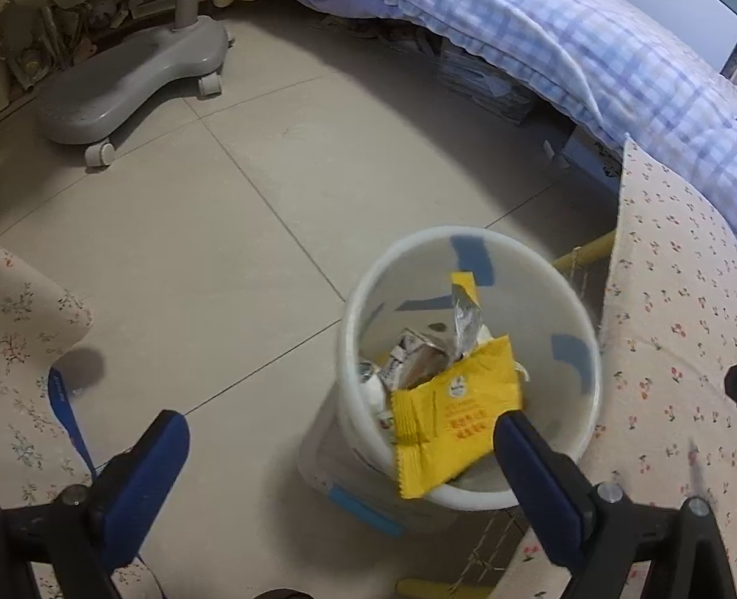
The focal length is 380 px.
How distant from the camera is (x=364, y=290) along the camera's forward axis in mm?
217

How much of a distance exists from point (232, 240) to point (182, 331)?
0.172 m

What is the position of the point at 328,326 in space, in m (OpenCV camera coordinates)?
(-0.057, 0.039, 0.541)

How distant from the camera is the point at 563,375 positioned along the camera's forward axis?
0.830 feet

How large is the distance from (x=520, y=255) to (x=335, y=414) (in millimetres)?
226

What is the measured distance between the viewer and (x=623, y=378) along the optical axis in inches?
8.56

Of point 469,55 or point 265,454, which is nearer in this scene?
point 265,454

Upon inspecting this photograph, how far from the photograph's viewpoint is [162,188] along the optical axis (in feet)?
2.020

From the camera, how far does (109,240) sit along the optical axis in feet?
1.804

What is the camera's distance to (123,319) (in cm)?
49.3

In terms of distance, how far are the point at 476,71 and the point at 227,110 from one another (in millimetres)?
616

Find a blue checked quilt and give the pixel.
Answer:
(569,43)

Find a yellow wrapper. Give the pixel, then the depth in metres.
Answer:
(453, 416), 0.200 metres

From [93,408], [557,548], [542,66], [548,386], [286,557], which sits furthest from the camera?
[542,66]

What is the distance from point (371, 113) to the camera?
2.591 ft

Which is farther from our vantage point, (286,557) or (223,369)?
(223,369)

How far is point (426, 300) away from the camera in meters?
0.331

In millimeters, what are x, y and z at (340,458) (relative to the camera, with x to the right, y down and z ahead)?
(-26, 153, 339)

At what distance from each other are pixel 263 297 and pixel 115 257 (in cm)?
28.5

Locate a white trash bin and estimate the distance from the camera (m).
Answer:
(585, 410), 0.216 m
